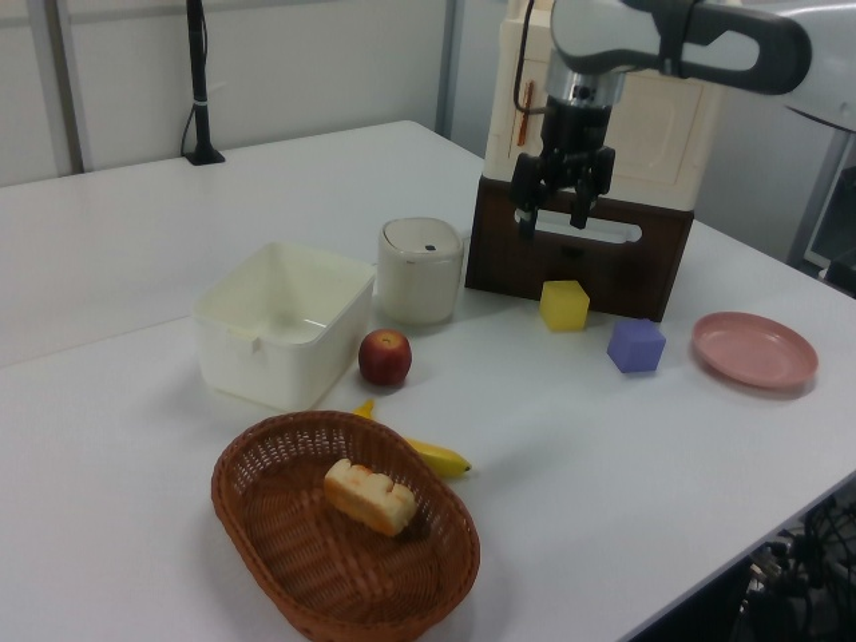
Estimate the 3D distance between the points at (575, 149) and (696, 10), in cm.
26.3
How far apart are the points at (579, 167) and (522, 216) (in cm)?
8.8
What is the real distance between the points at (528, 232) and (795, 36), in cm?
40.2
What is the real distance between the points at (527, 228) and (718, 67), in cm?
33.9
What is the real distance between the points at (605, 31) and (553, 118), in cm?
19.5
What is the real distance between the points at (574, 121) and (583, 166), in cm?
6.9
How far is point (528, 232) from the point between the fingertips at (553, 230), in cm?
5.0
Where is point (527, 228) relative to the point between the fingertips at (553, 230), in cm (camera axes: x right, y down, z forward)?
-3.6, 0.1, -4.1
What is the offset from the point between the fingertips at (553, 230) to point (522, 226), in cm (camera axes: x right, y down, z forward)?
-4.2, -0.1, -3.6
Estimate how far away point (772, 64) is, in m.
0.639
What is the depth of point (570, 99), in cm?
90.4
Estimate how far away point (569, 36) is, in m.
0.755
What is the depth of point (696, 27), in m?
0.672
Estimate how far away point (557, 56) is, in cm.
88.9
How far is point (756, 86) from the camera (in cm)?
65.4
